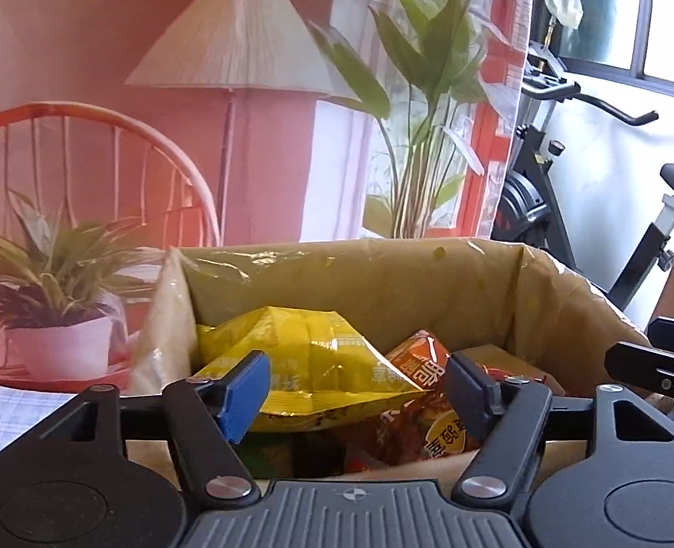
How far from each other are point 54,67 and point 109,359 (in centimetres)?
34.4

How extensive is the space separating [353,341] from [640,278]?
986 mm

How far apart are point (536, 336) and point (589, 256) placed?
1.24m

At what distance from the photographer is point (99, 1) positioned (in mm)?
307

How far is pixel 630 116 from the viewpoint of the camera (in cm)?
109.6

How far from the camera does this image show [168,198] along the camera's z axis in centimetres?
44.5

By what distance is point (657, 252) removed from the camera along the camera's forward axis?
32.64 inches

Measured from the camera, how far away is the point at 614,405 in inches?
3.15

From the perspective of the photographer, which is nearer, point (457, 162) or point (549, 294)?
point (549, 294)

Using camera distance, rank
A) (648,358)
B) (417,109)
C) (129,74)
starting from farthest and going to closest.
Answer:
(417,109), (129,74), (648,358)

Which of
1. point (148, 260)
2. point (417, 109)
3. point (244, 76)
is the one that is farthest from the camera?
point (417, 109)

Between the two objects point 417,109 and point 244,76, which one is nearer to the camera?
point 244,76

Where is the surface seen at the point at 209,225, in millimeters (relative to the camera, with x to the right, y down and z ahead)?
(-149, -56, 488)

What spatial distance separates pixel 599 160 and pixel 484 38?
39.31 inches

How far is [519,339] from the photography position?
34.3cm

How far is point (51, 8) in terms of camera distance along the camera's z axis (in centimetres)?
28.3

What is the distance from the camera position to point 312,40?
1.446 ft

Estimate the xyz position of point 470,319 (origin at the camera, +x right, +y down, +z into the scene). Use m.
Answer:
(0.113, 0.039, 0.357)

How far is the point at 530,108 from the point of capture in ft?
4.28

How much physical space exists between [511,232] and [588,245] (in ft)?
1.03

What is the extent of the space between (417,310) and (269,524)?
0.30 meters

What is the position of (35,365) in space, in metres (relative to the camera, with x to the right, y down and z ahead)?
(-0.371, 0.116, 0.430)

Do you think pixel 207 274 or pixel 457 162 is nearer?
pixel 207 274
